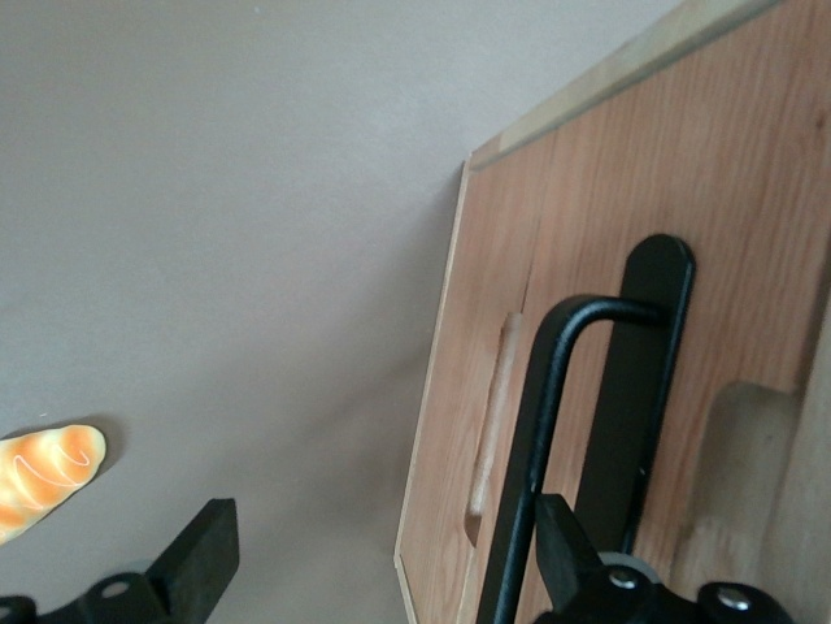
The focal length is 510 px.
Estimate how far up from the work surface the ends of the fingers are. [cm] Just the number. 22.0
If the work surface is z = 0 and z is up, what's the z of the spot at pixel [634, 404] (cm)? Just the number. 24.9
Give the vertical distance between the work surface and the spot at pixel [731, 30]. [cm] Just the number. 24.9
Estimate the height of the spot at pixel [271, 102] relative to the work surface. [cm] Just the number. 0.0
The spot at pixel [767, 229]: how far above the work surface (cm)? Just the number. 27.6
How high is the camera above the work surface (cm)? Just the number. 37.4
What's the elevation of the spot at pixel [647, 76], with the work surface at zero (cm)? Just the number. 21.4
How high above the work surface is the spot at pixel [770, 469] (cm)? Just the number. 28.9
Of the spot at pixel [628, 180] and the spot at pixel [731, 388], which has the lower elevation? spot at pixel [628, 180]
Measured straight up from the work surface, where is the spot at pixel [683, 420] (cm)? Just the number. 26.5
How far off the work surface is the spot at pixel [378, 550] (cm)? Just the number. 0.0
